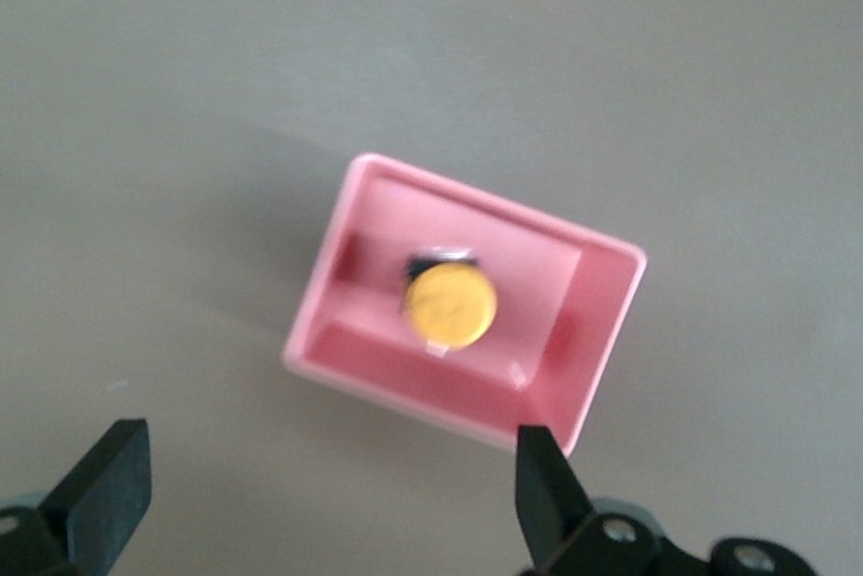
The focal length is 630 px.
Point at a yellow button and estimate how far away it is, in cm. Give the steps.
Position in the image: (452, 299)
Opposite edges: (405, 305), (496, 305)
Size in pixels = 496 - 405 = 91 px
Real size ≈ 4.1 cm
Depth = focal length * real size / size in pixels = 630 * 4.1 / 91 = 28.4 cm
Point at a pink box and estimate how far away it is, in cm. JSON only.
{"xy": [563, 278], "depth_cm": 36.4}
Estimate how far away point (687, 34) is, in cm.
35.1
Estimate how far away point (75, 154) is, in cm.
36.8
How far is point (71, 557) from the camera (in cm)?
11.2
